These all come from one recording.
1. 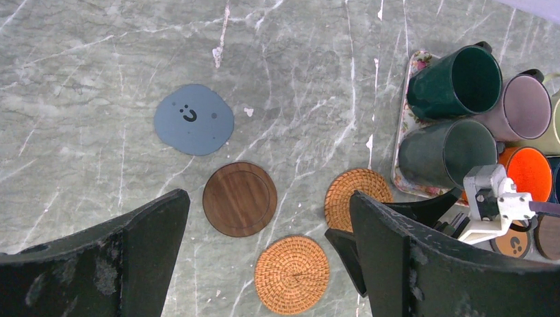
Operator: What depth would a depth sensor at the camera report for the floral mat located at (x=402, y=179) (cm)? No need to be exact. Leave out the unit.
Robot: 43
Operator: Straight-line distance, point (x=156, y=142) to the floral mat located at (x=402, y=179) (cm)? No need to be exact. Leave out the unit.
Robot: 34
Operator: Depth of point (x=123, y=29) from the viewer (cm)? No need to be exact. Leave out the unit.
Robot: 33
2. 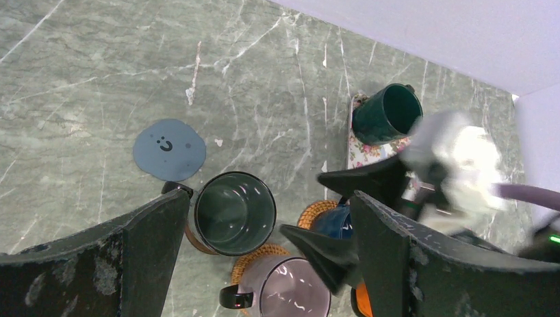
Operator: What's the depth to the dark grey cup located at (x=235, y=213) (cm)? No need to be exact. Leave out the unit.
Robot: 40
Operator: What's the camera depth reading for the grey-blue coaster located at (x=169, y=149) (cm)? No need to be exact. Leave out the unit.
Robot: 39
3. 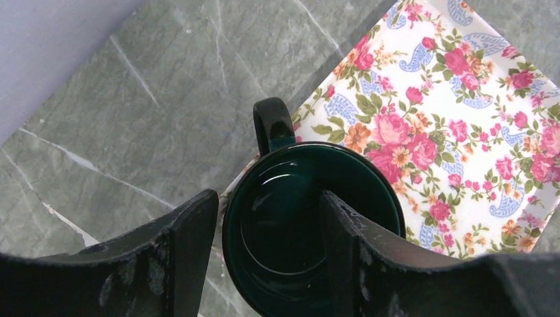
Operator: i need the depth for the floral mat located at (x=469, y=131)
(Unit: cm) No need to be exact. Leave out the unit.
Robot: 26
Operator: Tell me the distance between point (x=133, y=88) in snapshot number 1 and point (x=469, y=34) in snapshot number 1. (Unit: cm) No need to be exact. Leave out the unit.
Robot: 52
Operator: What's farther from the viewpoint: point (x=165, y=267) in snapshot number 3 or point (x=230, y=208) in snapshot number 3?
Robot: point (x=230, y=208) in snapshot number 3
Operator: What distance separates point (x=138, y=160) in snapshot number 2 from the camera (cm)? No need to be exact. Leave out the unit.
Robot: 37
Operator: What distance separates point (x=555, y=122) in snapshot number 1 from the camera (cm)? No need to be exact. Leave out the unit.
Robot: 44
